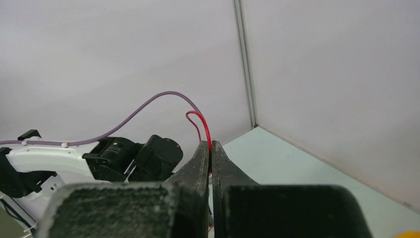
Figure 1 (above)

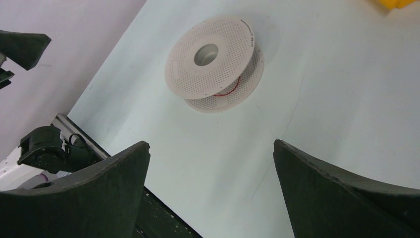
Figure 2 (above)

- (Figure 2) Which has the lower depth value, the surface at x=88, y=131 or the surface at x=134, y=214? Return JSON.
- {"result": "surface at x=134, y=214"}
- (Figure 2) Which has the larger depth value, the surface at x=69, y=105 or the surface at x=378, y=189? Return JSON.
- {"result": "surface at x=69, y=105"}
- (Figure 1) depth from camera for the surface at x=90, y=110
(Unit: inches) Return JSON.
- {"result_in": 29.6}
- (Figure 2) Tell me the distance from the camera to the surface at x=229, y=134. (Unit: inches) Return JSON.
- {"result_in": 15.7}
